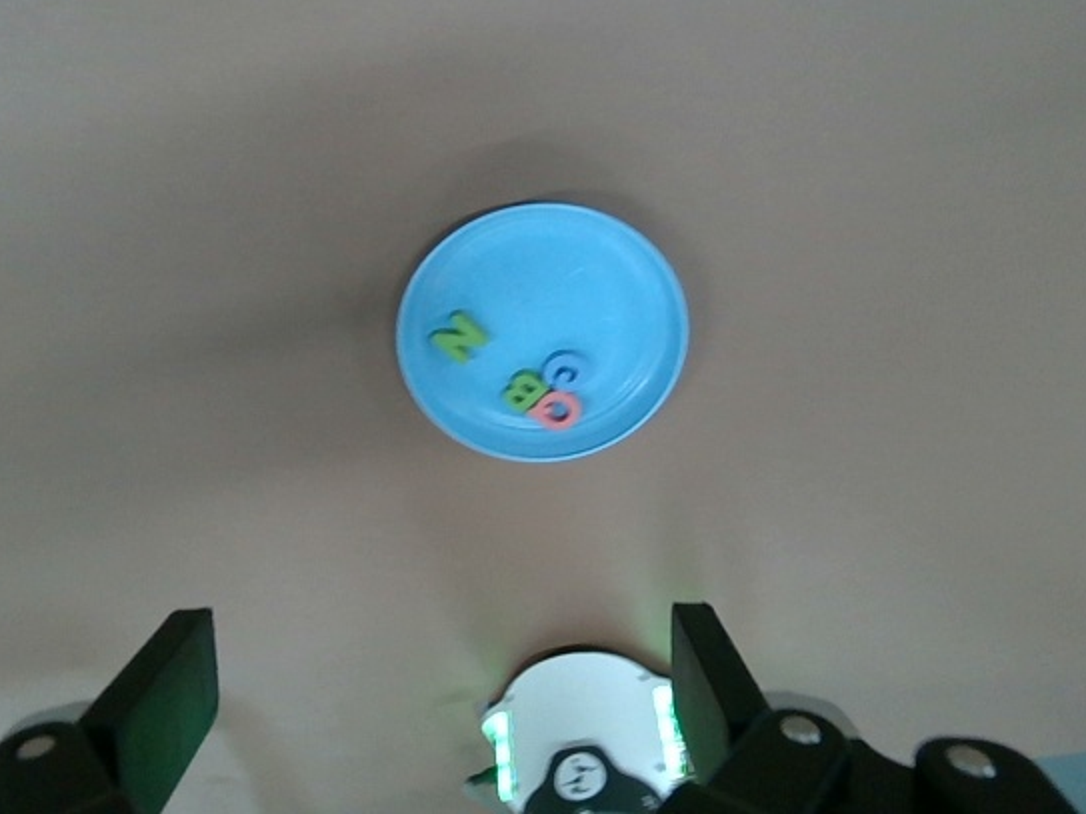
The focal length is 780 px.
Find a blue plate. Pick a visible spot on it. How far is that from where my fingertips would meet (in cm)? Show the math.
Where the fingertips would meet: pixel (443, 619), depth ≈ 16.4 cm
Blue plate: pixel (541, 323), depth ≈ 55.1 cm
Forward = object depth − fingertip depth = 55.1 − 16.4 = 38.7 cm
Right of the fingertips ≈ 4.4 cm
Down from the fingertips ≈ -7.0 cm
Total distance = √(forward² + right² + down²) = √(38.7² + 4.4² + (-7.0)²) = 39.6 cm
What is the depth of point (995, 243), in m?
0.525
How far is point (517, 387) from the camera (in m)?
0.569
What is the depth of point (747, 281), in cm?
53.9
